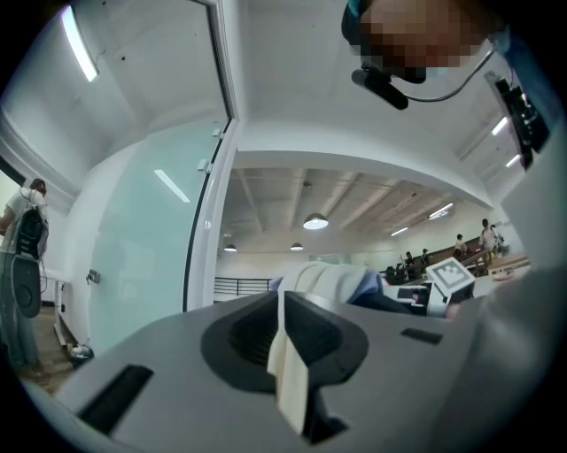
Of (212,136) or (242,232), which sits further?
(242,232)

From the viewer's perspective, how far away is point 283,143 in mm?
1067

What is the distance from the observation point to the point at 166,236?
20.83 inches

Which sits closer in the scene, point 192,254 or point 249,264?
point 192,254

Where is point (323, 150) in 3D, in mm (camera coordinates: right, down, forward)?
(353, -671, 1058)

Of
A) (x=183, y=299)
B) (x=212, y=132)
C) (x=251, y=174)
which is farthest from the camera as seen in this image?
(x=251, y=174)

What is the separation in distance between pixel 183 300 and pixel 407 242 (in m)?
7.86

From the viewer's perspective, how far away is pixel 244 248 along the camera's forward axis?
5.60 metres

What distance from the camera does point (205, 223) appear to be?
0.60m

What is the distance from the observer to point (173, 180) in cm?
63.5

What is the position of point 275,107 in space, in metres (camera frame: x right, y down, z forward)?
(-0.110, -1.537, 1.378)

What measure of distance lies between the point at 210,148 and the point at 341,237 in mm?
6200

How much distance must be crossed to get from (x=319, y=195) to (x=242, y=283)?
4667 millimetres

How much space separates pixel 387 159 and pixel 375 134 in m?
0.51

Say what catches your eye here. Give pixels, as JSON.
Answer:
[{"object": "bystander", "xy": [7, 288]}, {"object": "clothing", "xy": [291, 377]}]

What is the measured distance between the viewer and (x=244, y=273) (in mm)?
5242

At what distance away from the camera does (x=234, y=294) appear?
5063 mm

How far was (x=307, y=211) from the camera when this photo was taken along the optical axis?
5.11m
